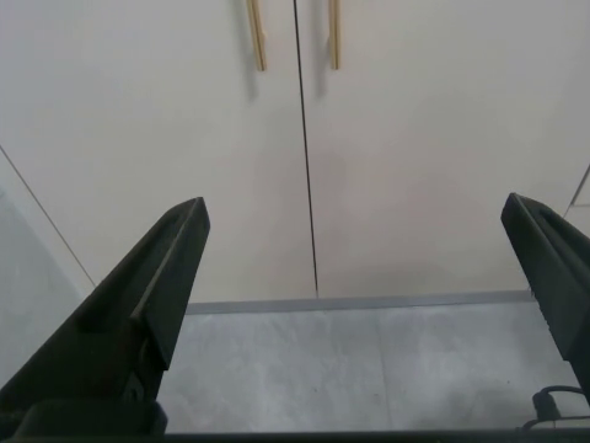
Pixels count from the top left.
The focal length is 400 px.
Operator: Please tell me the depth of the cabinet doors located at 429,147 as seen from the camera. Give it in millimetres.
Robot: 518 millimetres from the camera.
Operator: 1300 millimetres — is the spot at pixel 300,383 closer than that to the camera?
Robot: Yes
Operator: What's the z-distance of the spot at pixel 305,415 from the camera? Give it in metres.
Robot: The camera is 0.684 metres from the spot at pixel 305,415.
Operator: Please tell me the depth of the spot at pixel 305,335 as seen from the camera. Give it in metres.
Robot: About 0.793 metres.
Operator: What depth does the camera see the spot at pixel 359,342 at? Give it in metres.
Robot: It's 0.773 metres away.
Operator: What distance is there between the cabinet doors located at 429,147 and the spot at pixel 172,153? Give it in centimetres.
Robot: 33.3 centimetres or so.
